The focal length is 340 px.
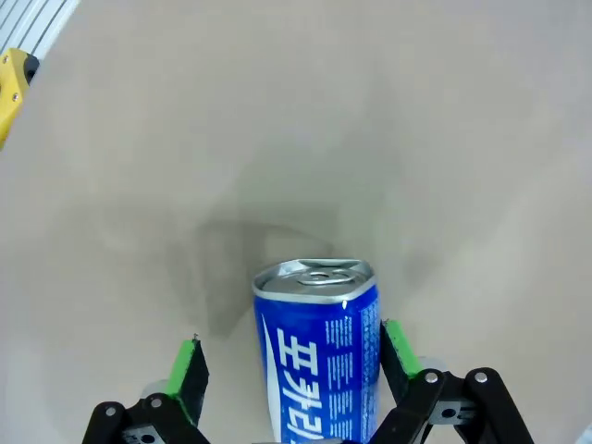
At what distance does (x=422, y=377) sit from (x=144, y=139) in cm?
15.5

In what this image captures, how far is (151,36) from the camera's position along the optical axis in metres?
0.135

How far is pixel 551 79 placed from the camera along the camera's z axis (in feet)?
0.508

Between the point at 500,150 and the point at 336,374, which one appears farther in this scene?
the point at 500,150

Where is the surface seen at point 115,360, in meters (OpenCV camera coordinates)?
(-0.103, 0.075, 0.160)

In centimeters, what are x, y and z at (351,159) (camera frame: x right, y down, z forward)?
(2.7, -3.3, 15.3)

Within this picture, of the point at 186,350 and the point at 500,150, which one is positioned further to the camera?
the point at 500,150

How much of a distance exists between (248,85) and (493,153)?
135 mm

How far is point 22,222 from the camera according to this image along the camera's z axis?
142 mm

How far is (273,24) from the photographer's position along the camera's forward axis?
0.140m

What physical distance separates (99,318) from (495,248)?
0.743 ft

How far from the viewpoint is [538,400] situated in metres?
0.199

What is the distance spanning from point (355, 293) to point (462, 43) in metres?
0.147

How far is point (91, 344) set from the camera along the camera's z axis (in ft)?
0.516

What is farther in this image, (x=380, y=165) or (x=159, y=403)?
(x=380, y=165)

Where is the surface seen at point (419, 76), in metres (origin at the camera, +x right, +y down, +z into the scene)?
(0.063, -0.078, 0.149)

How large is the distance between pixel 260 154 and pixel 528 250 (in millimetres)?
170

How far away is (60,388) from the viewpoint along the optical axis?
0.160 metres

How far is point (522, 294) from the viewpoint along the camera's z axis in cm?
17.6

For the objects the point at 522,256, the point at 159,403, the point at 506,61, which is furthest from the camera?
the point at 522,256

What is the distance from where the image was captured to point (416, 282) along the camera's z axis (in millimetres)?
167

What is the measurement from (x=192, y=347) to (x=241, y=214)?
0.064m

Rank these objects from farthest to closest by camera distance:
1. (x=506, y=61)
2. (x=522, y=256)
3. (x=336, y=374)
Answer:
(x=522, y=256)
(x=506, y=61)
(x=336, y=374)
